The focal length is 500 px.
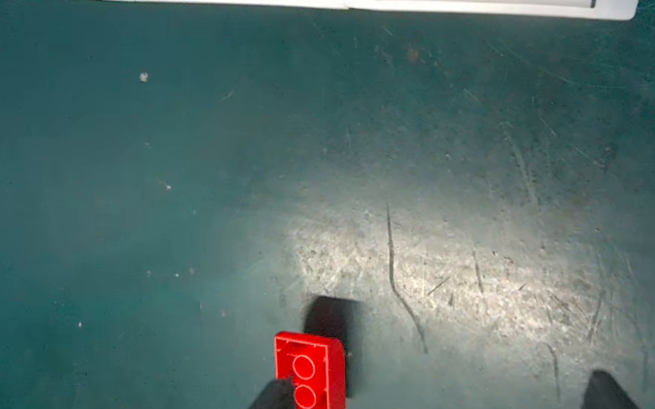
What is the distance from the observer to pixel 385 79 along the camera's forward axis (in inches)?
9.59

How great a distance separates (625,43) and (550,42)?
3.2cm

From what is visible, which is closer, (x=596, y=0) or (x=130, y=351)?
(x=596, y=0)

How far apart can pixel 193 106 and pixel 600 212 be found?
22.6 centimetres

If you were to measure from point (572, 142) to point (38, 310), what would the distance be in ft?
1.219

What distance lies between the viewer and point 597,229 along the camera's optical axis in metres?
0.215

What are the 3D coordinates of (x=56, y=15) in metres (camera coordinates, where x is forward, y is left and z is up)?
(0.330, 0.163, 0.111)

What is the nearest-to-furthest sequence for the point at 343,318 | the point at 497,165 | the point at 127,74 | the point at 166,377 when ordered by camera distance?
the point at 497,165
the point at 343,318
the point at 127,74
the point at 166,377

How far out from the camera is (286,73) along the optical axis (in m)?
0.268

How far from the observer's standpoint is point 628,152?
0.200 m

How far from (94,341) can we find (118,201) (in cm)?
9.8

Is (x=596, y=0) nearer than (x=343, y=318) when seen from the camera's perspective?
Yes

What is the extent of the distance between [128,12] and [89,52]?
39 mm

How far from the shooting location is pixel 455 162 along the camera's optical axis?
238 millimetres

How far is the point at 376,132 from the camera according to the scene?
0.831ft

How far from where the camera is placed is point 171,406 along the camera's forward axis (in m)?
0.368

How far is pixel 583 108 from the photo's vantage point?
204 millimetres

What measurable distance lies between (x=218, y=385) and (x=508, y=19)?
269mm

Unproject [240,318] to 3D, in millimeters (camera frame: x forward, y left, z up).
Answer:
(324, 48, -60)

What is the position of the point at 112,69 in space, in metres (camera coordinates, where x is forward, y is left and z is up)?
(0.321, 0.126, 0.079)

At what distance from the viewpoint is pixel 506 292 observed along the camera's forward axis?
24.4cm

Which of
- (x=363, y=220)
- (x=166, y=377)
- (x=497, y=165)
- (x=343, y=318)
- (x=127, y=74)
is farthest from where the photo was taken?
(x=166, y=377)

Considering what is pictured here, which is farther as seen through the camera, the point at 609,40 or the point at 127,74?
the point at 127,74
